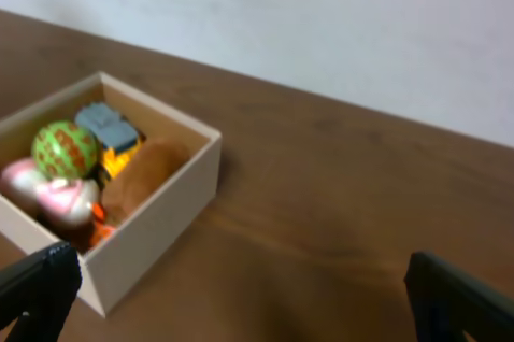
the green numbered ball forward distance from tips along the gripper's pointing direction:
25.4 cm
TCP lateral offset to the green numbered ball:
Left: 18.2 cm
